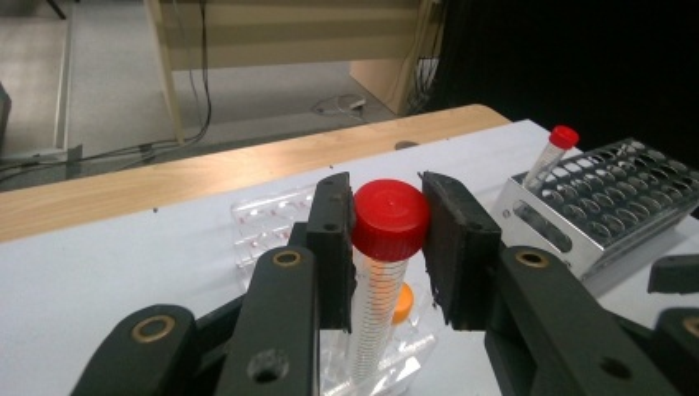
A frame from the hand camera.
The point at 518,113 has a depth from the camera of 128.6 cm.
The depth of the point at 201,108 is 182.6 cm.
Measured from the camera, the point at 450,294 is 8.3 cm away.
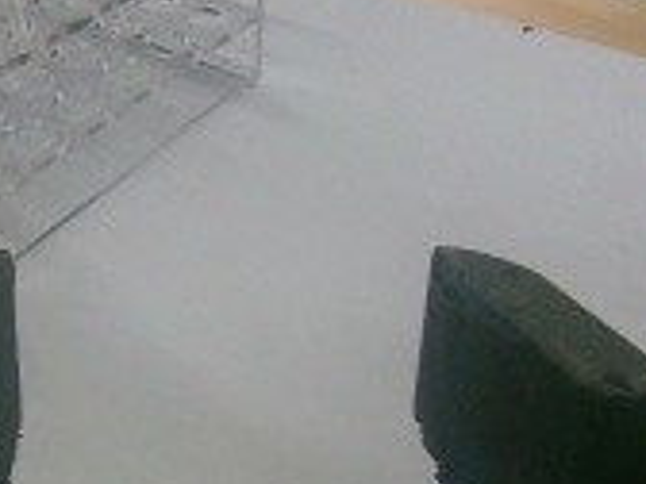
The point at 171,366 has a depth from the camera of 23.9 cm.
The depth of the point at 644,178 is 32.2 cm.
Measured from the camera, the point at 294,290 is 26.7 cm away.
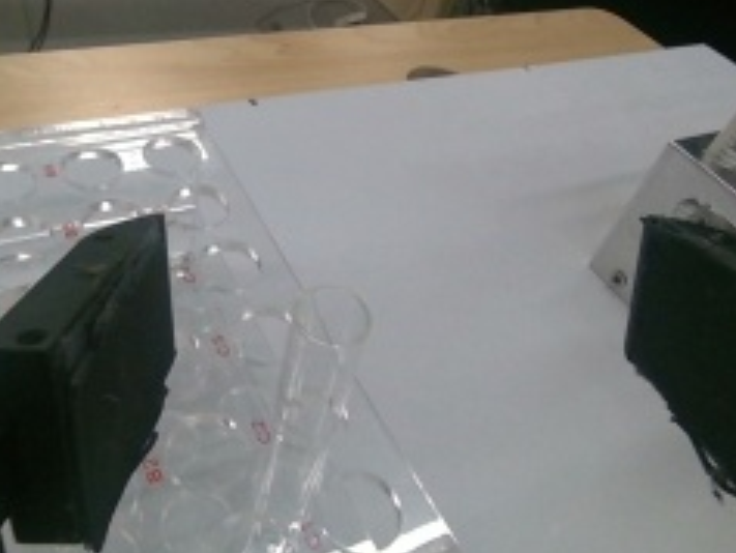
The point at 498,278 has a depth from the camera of 30.4 cm.
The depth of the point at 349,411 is 15.7 cm.
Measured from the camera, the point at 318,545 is 13.5 cm away.
